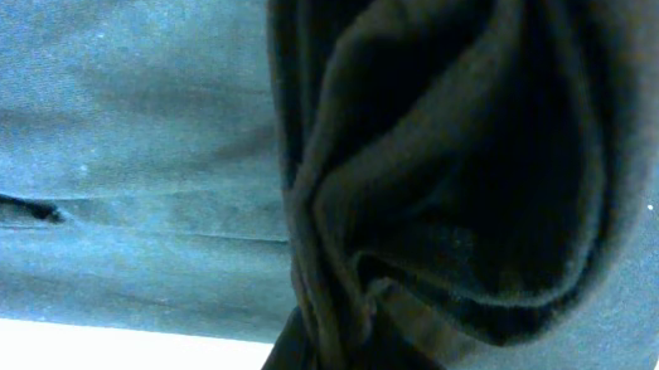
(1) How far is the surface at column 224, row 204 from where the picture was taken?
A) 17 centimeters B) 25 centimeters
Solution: A
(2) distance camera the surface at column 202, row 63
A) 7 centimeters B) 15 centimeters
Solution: B
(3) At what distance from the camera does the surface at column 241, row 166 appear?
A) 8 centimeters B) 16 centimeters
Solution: B
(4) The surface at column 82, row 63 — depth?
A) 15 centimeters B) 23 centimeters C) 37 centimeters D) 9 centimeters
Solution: A
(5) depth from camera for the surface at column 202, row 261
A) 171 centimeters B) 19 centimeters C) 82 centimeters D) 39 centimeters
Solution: B
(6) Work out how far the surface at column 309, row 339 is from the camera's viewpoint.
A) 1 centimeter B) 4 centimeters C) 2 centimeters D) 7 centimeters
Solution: D
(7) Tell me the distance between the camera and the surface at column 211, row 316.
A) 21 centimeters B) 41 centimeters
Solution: A
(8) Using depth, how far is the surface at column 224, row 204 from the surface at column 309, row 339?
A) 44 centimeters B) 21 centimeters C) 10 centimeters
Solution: C
